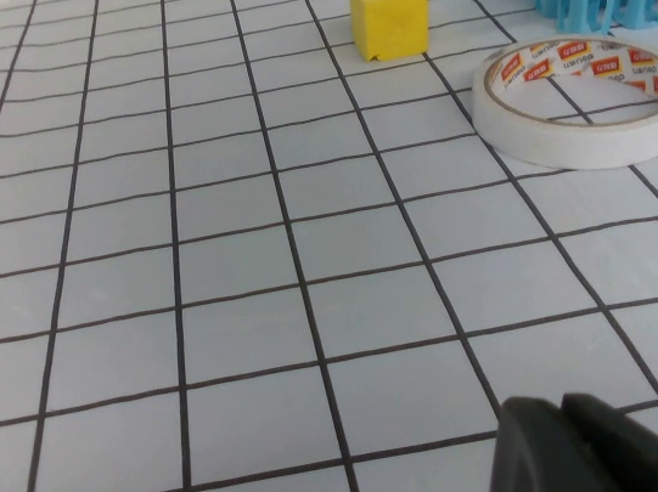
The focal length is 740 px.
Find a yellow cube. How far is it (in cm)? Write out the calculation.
Location: (389, 13)
Opposite edges: (352, 19), (428, 13)
Size in the image = sqrt((428 - 352)^2 + (19 - 13)^2) = 76 px
Physical size ≈ 4.5 cm
Distance = focal length * physical size / size in the image = 740 * 4.5 / 76 = 43.8 cm
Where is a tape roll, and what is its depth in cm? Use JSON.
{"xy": [536, 140], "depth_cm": 32.9}
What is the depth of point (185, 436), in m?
0.244
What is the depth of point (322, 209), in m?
0.331
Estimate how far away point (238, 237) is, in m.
0.323
